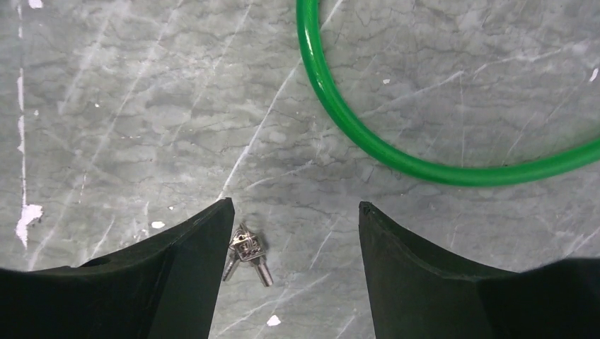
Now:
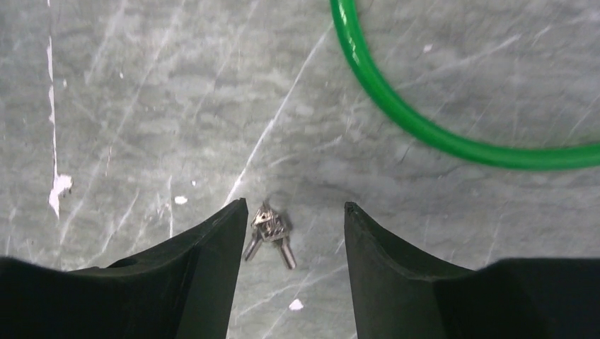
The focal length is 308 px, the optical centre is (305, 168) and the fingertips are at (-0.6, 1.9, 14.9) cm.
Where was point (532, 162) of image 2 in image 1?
[478, 180]
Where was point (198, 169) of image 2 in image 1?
[176, 194]
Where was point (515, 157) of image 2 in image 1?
[465, 175]
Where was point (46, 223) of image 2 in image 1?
[12, 255]
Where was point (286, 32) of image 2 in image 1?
[259, 66]
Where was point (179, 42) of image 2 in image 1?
[156, 74]
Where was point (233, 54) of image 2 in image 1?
[209, 85]
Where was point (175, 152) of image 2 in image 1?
[152, 179]
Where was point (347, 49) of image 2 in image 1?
[314, 81]
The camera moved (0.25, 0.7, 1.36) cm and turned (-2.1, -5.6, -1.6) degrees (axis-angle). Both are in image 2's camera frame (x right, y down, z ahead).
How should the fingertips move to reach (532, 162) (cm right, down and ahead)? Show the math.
In image 1: (478, 180)
Lens distortion: small
Without the rotation = (478, 180) rotated by (2.1, 5.6, 1.6) degrees = (520, 175)
Disparity in y = 175 - 162 = 13 px
Pixels from centre = 175 - 168 = 7 px
Depth = (focal length × move down - pixels from centre × move ahead) / disparity = (308 × 0.7 - 7 × 1.36) / 13 = (215.6 - 9.52) / 13 = 206.08 / 13 = 15.9 cm
Right of the camera ≈ 11.9 cm
Down from the camera ≈ -0.3 cm
From the fingertips = (right, down, depth) - fingertips = (11.9, -0.3, 15.9) - (-0.6, 1.9, 14.9) = (12.5, -2.2, 1.0) cm
Between the fingers? no
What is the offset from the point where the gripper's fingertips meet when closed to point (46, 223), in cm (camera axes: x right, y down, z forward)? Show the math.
In image 1: (12, 255)
Lens distortion: small
Without the rotation = (12, 255) rotated by (2.1, 5.6, 1.6) degrees = (65, 229)
Disparity in x = 65 - 46 = 19 px
Pixels from centre = 65 - 305 = -240 px
Depth = (focal length × move right - pixels from centre × move ahead) / disparity = (308 × 0.25 - (-240) × 1.36) / 19 = (77 - (-326.4)) / 19 = 403.4 / 19 = 21.2 cm
Right of the camera ≈ -18.1 cm
Down from the camera ≈ 3.9 cm
From the fingertips = (right, down, depth) - fingertips = (-18.1, 3.9, 21.2) - (-0.6, 1.9, 14.9) = (-17.5, 2.0, 6.3) cm
Between the fingers? no
